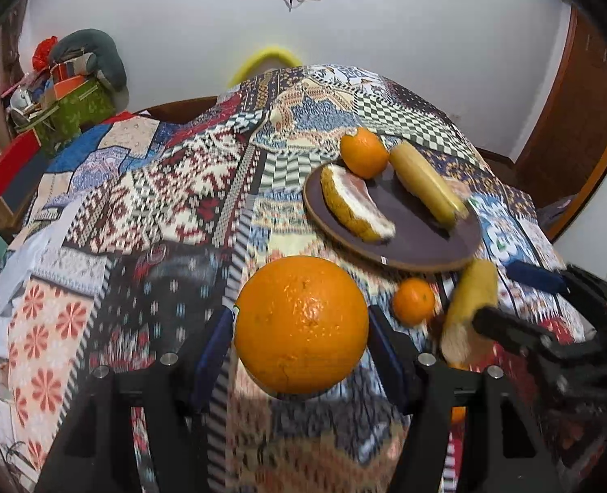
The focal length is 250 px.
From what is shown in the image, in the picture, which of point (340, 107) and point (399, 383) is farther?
point (340, 107)

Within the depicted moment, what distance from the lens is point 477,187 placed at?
31.1 centimetres

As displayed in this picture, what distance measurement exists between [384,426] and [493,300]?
11.2cm

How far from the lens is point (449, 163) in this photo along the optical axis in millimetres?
354

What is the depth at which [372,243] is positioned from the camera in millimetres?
206

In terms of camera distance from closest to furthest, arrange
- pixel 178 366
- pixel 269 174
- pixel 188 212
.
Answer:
pixel 178 366 < pixel 188 212 < pixel 269 174

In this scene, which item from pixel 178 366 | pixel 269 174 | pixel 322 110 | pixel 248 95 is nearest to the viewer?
pixel 178 366

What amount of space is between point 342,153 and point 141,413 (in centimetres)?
29.7

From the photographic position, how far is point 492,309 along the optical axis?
0.334ft

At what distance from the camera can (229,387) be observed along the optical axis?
125 mm

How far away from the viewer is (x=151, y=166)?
0.788ft

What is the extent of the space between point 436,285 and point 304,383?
0.157 m

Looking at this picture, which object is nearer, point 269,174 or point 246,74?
point 269,174

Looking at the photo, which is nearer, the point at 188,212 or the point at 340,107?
the point at 188,212

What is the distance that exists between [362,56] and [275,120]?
1178 mm

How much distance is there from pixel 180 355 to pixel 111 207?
231mm

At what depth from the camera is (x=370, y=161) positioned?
0.254 m

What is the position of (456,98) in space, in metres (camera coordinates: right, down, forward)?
(1.043, -0.998, 1.236)

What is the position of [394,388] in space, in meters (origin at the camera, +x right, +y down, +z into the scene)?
(0.031, 0.048, 0.071)

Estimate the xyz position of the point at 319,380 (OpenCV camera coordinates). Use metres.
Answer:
(0.006, 0.051, 0.086)

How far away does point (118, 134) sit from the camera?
23.46 inches

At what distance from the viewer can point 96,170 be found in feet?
1.730

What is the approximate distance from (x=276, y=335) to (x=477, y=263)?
18.4cm
